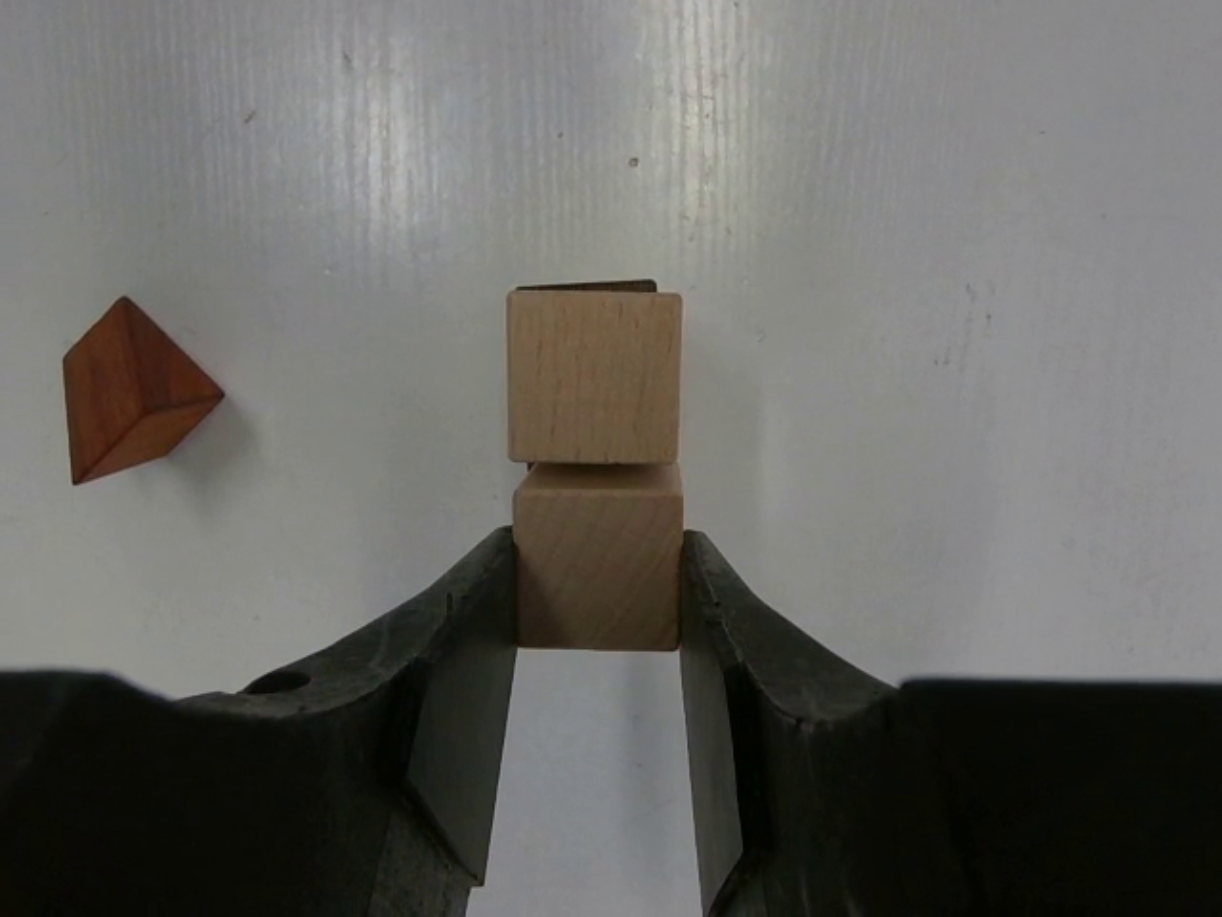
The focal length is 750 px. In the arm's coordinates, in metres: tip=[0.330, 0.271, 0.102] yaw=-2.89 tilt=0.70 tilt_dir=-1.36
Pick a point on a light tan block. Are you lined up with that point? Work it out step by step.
Light tan block: pixel (596, 530)
Spot straight below the gripper: (599, 547)
Error right in the picture ≈ 0.000 m
Error up in the picture ≈ 0.007 m
Picture right, in the arm's axes = (cos(yaw), sin(yaw)) = (cos(-2.89), sin(-2.89)) = (-0.969, -0.249)
Picture up, in the arm's axes = (-sin(yaw), cos(yaw)) = (0.249, -0.969)
Move = error right * picture right + error up * picture up = 0.000 * (-0.969, -0.249) + 0.007 * (0.249, -0.969) = (0.002, -0.007) m
Goal = tip + move = (0.330, 0.271) + (0.002, -0.007) = (0.332, 0.264) m
Distance to move = sqrt(0.002^2 + (-0.007)^2) = 0.007 m
Lined up (within 0.02 m)? 0.007 < 0.02, so yes
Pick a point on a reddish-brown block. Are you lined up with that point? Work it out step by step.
Reddish-brown block: pixel (138, 392)
Spot straight below the gripper: (599, 547)
Error right in the picture ≈ -0.122 m
Error up in the picture ≈ 0.026 m
Picture right, in the arm's axes = (cos(yaw), sin(yaw)) = (cos(-2.89), sin(-2.89)) = (-0.969, -0.249)
Picture up, in the arm's axes = (-sin(yaw), cos(yaw)) = (0.249, -0.969)
Move = error right * picture right + error up * picture up = -0.122 * (-0.969, -0.249) + 0.026 * (0.249, -0.969) = (0.125, 0.005) m
Goal = tip + move = (0.330, 0.271) + (0.125, 0.005) = (0.455, 0.276) m
Distance to move = sqrt(0.125^2 + 0.005^2) = 0.125 m
Lined up (within 0.02 m)? 0.125 >= 0.02, so no
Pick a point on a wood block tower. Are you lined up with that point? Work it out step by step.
Wood block tower: pixel (592, 348)
Spot straight below the gripper: (599, 547)
Error right in the picture ≈ -0.001 m
Error up in the picture ≈ 0.040 m
Picture right, in the arm's axes = (cos(yaw), sin(yaw)) = (cos(-2.89), sin(-2.89)) = (-0.969, -0.249)
Picture up, in the arm's axes = (-sin(yaw), cos(yaw)) = (0.249, -0.969)
Move = error right * picture right + error up * picture up = -0.001 * (-0.969, -0.249) + 0.040 * (0.249, -0.969) = (0.011, -0.039) m
Goal = tip + move = (0.330, 0.271) + (0.011, -0.039) = (0.341, 0.232) m
Distance to move = sqrt(0.011^2 + (-0.039)^2) = 0.041 m
Lined up (within 0.02 m)? 0.041 >= 0.02, so no
